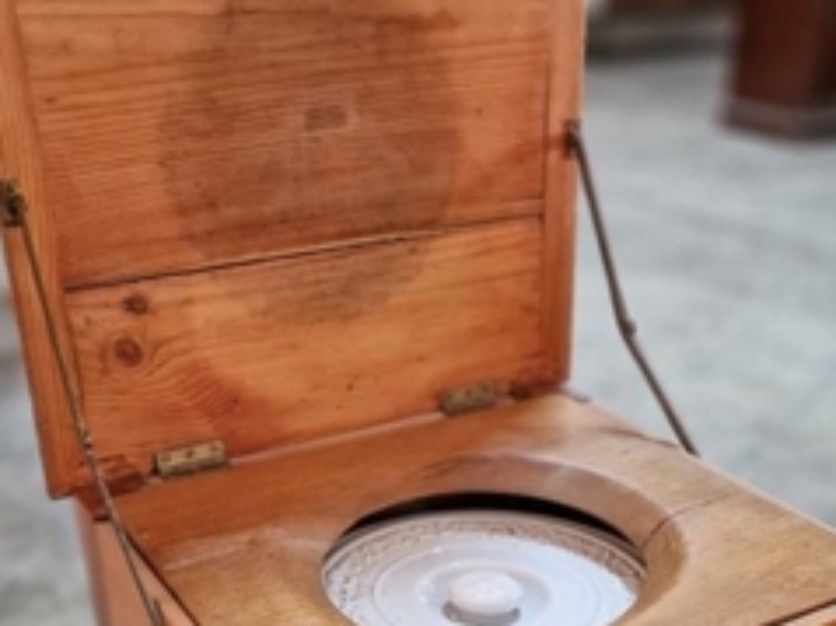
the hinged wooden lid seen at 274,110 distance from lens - 45 inches
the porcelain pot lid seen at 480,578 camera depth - 45 inches
